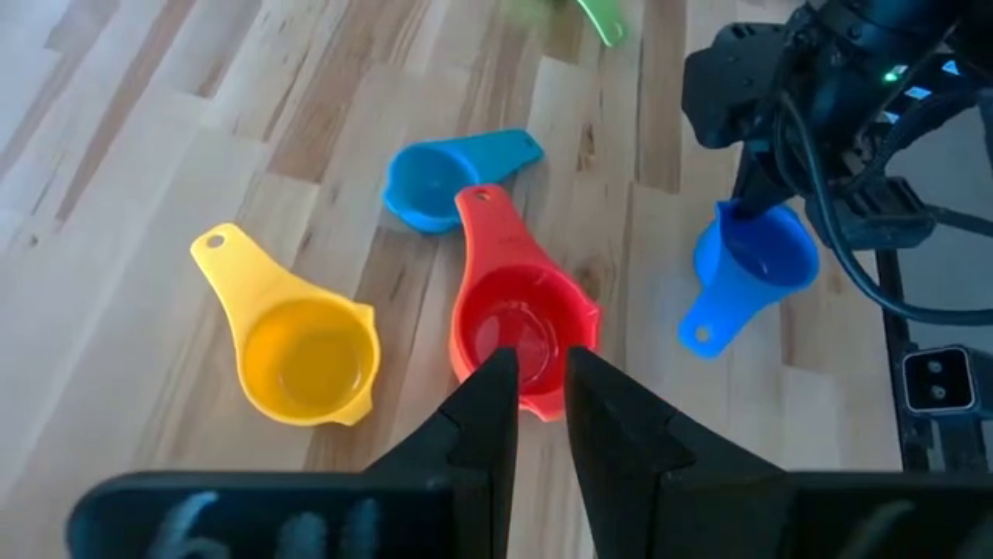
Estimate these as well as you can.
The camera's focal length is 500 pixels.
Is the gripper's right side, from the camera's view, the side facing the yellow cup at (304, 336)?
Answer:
no
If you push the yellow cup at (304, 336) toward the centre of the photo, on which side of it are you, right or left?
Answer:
left
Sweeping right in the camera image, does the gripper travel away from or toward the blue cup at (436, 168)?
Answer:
away from
